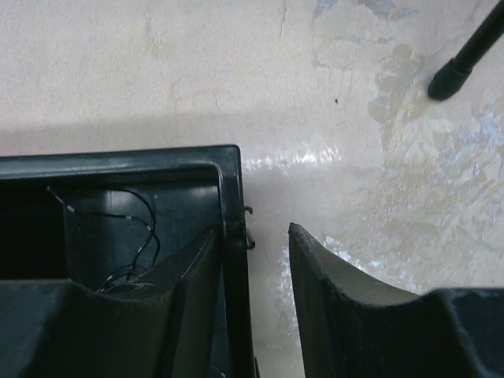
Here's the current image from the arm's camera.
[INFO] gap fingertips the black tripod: 0.16 m.
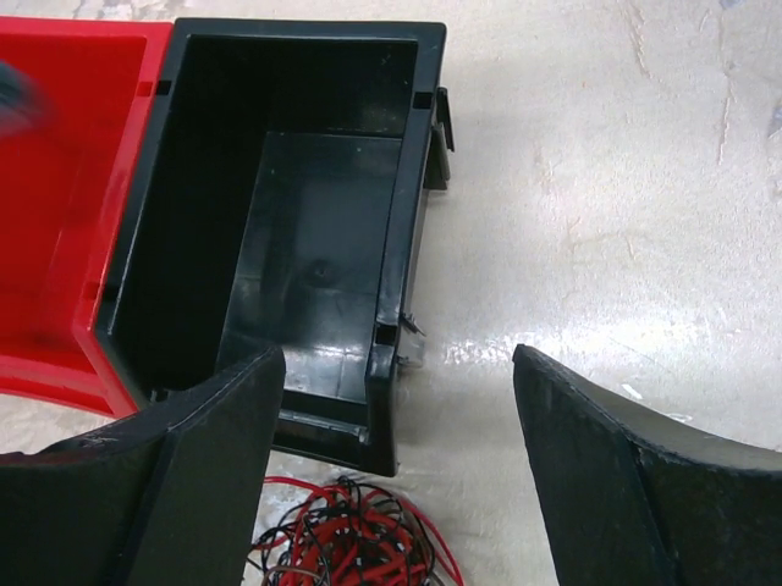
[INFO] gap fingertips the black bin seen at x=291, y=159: 0.17 m.
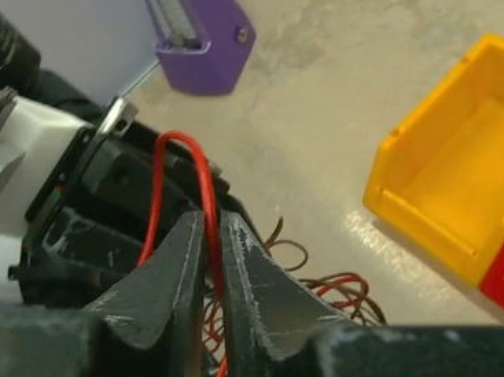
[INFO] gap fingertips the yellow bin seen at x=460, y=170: 0.41 m.
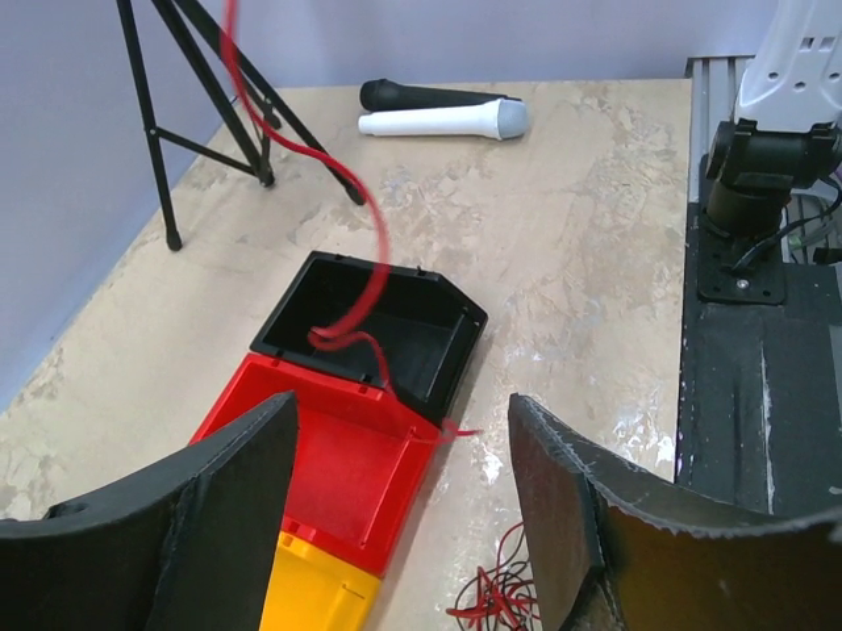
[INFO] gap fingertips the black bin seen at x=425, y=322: 0.38 m.
